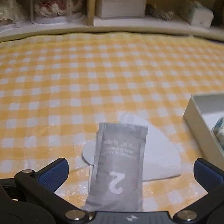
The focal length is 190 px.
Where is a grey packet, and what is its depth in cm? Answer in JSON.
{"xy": [119, 165], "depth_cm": 24.4}
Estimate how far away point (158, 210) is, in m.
0.231
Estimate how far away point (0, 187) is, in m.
0.069
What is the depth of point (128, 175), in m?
0.235
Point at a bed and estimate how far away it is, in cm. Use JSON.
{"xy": [55, 82], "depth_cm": 35.9}
